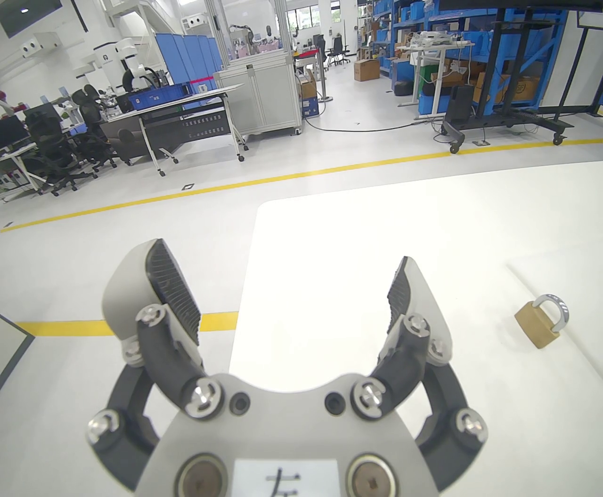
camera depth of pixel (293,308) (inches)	13
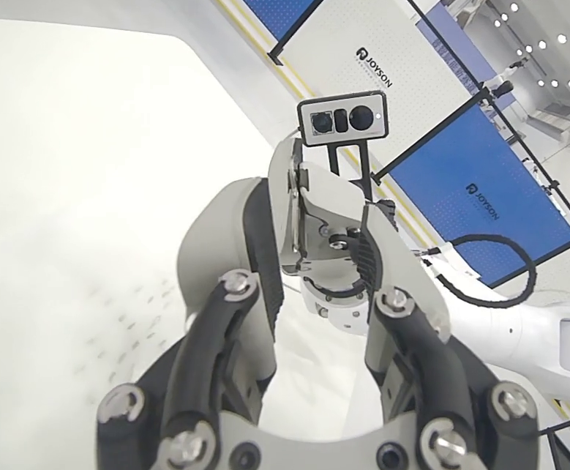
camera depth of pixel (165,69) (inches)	21
